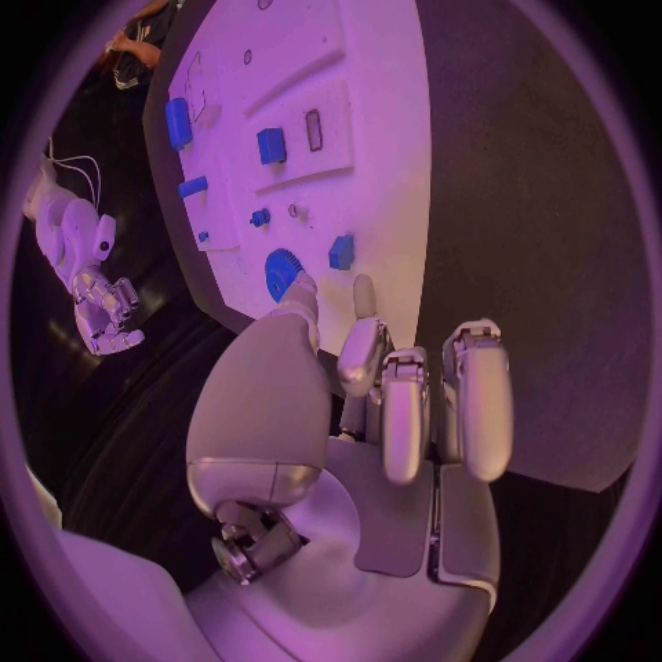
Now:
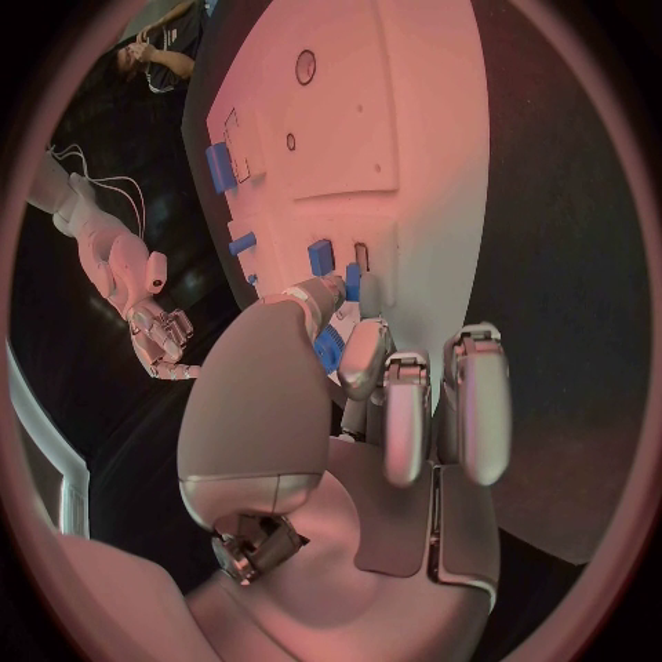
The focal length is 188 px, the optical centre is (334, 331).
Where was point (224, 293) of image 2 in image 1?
[183, 301]
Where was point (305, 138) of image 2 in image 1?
[261, 47]
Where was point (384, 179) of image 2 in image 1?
[330, 46]
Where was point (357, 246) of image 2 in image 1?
[308, 117]
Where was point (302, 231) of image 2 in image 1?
[253, 141]
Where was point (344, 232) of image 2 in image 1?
[294, 113]
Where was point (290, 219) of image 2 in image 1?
[242, 140]
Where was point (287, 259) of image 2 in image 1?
[238, 191]
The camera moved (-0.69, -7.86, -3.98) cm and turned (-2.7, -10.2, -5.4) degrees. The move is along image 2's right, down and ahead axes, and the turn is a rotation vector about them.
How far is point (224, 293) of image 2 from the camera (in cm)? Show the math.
In image 1: (183, 301)
Lens distortion: too large to triangulate
Depth by eye ≈ 122.1 cm
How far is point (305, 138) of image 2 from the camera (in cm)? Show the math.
In image 1: (261, 47)
Lens distortion: too large to triangulate
Depth by eye ≈ 11.5 cm
